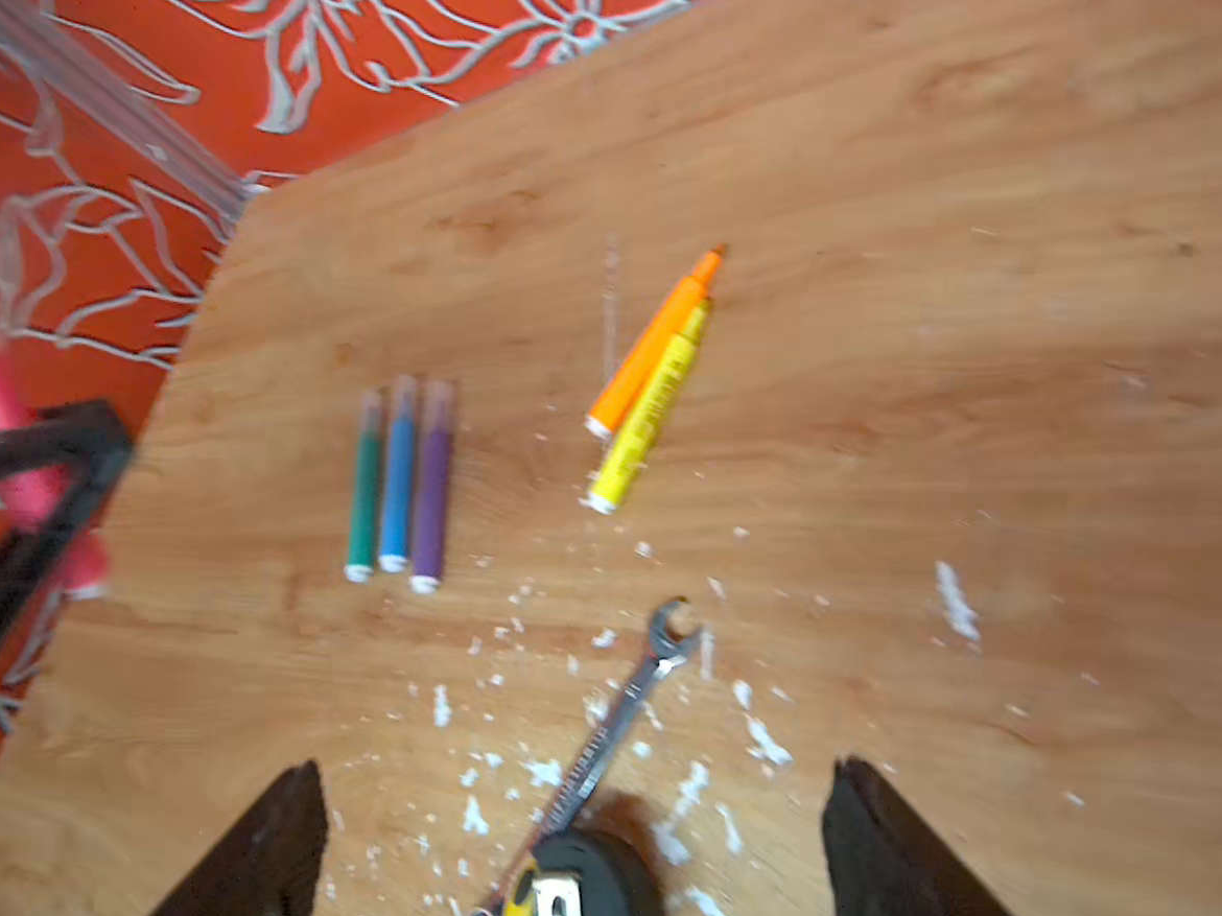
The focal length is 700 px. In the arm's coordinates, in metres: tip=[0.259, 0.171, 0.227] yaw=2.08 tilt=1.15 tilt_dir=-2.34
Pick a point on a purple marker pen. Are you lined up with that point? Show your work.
Purple marker pen: at (436, 459)
Spot straight below the gripper: (907, 861)
Offset right in the image ≈ -0.228 m
Offset up in the image ≈ 0.212 m
Image right, in the arm's axes = (cos(yaw), sin(yaw)) = (cos(2.08), sin(2.08)) = (-0.487, 0.873)
Image up, in the arm's axes = (-sin(yaw), cos(yaw)) = (-0.873, -0.487)
Move = offset right · image right + offset up · image up = -0.228 · (-0.487, 0.873) + 0.212 · (-0.873, -0.487) = (-0.074, -0.302) m
Goal = tip + move = (0.259, 0.171) + (-0.074, -0.302) = (0.185, -0.131) m
Distance to move = √((-0.074)² + (-0.302)²) = 0.311 m
Lined up (within 0.02 m)? 0.311 ≥ 0.02, so no
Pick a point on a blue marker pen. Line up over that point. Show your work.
Blue marker pen: at (394, 545)
Spot straight below the gripper: (907, 861)
Offset right in the image ≈ -0.254 m
Offset up in the image ≈ 0.162 m
Image right, in the arm's axes = (cos(yaw), sin(yaw)) = (cos(2.08), sin(2.08)) = (-0.487, 0.873)
Image up, in the arm's axes = (-sin(yaw), cos(yaw)) = (-0.873, -0.487)
Move = offset right · image right + offset up · image up = -0.254 · (-0.487, 0.873) + 0.162 · (-0.873, -0.487) = (-0.018, -0.301) m
Goal = tip + move = (0.259, 0.171) + (-0.018, -0.301) = (0.241, -0.130) m
Distance to move = √((-0.018)² + (-0.301)²) = 0.302 m
Lined up already (within 0.02 m)? 0.302 ≥ 0.02, so no
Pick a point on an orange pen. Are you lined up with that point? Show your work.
Orange pen: at (603, 420)
Spot straight below the gripper: (907, 861)
Offset right in the image ≈ -0.105 m
Offset up in the image ≈ 0.196 m
Image right, in the arm's axes = (cos(yaw), sin(yaw)) = (cos(2.08), sin(2.08)) = (-0.487, 0.873)
Image up, in the arm's axes = (-sin(yaw), cos(yaw)) = (-0.873, -0.487)
Move = offset right · image right + offset up · image up = -0.105 · (-0.487, 0.873) + 0.196 · (-0.873, -0.487) = (-0.120, -0.187) m
Goal = tip + move = (0.259, 0.171) + (-0.120, -0.187) = (0.139, -0.016) m
Distance to move = √((-0.120)² + (-0.187)²) = 0.222 m
Lined up (within 0.02 m)? 0.222 ≥ 0.02, so no
